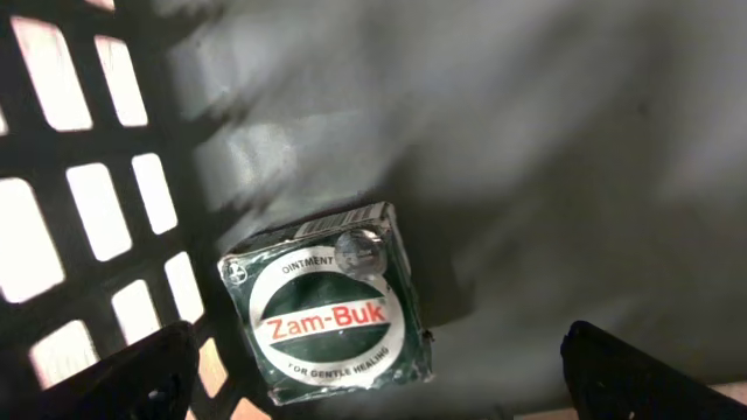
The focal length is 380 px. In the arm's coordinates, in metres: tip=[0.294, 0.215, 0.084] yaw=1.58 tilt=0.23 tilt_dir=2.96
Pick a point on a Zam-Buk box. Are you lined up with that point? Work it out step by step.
Zam-Buk box: pixel (328, 308)
Where the gripper would land: (368, 286)
Gap right in the image ≈ -0.014 m
Gap up in the image ≈ -0.010 m
Image right, in the arm's axes = (cos(yaw), sin(yaw)) = (cos(1.58), sin(1.58)) = (-0.009, 1.000)
Image up, in the arm's axes = (-sin(yaw), cos(yaw)) = (-1.000, -0.009)
Move = gap right · image right + gap up · image up = -0.014 · (-0.009, 1.000) + (-0.010) · (-1.000, -0.009) = (0.010, -0.014) m
Target = tip + move = (0.294, 0.215) + (0.010, -0.014) = (0.304, 0.201) m
Length of the move = √(0.010² + (-0.014)²) = 0.017 m
Lined up (within 0.02 m)? 0.017 < 0.02, so yes
